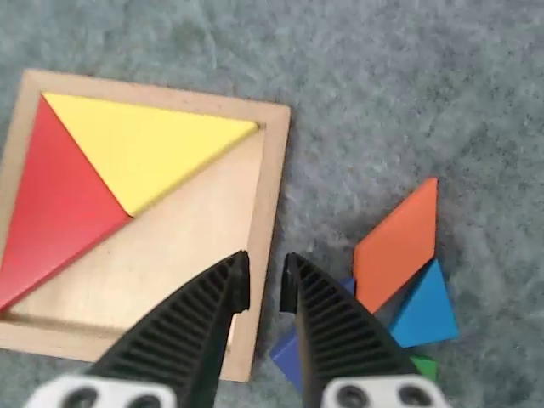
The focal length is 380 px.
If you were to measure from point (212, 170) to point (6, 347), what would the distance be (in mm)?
113

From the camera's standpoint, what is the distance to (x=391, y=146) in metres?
0.183

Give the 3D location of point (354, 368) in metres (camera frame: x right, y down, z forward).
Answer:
(0.016, 0.035, 0.083)

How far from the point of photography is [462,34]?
192 mm

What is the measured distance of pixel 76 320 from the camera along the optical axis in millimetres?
168

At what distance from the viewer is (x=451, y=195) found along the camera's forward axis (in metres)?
0.181

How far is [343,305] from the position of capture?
101 mm

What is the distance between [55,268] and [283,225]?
0.098m

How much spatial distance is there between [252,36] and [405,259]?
0.128 m

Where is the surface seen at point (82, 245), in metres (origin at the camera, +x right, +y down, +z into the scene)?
(-0.084, 0.017, 0.163)

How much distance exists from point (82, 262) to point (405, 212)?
14.5cm

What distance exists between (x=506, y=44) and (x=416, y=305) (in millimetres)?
138

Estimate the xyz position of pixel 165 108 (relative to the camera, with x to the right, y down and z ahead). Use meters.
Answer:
(-0.052, -0.043, 0.173)

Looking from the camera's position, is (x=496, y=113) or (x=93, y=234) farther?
(x=496, y=113)

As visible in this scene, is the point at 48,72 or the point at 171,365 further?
the point at 48,72

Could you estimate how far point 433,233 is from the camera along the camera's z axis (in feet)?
0.557

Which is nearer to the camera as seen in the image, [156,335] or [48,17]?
[156,335]

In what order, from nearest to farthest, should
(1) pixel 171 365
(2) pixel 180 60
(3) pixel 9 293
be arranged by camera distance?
(1) pixel 171 365, (3) pixel 9 293, (2) pixel 180 60

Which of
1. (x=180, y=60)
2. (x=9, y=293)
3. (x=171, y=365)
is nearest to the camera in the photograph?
(x=171, y=365)

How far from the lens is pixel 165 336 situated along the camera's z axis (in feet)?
0.288

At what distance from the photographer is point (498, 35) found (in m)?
0.193

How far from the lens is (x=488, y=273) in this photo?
0.582 ft
